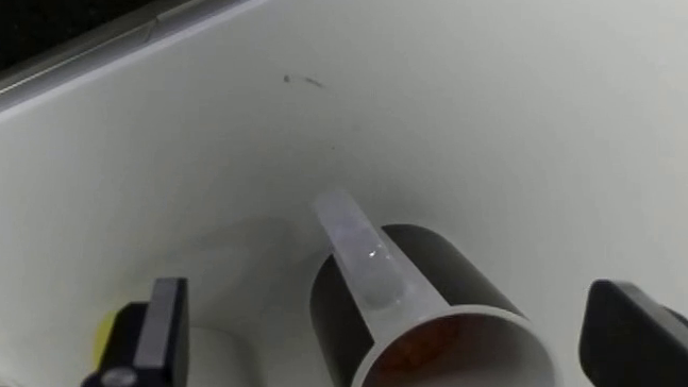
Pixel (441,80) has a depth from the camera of 0.359 m.
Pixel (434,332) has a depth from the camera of 0.381 m.
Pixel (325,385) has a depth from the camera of 0.396 m.
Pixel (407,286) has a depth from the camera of 0.303 m.
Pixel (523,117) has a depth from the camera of 0.373 m.
